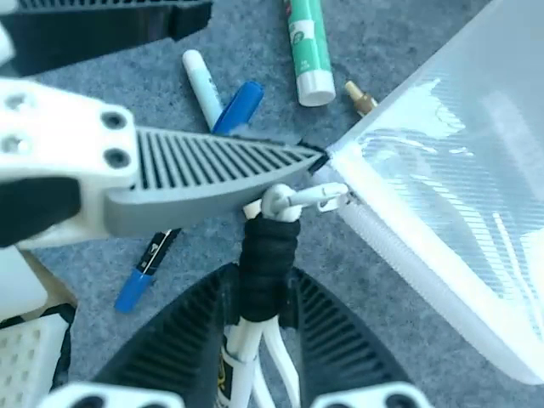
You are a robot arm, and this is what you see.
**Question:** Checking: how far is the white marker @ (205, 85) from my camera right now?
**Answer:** Roughly 21.3 cm from the viewpoint.

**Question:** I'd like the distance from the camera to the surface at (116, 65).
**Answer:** Maybe 22.7 cm.

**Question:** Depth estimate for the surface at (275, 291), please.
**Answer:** Estimated at 12.0 cm.

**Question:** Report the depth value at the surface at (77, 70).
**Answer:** The camera is 22.8 cm from the surface at (77, 70).

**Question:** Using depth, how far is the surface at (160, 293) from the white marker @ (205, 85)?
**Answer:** It's about 11.6 cm.

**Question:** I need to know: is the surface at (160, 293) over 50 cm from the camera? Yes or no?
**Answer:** no

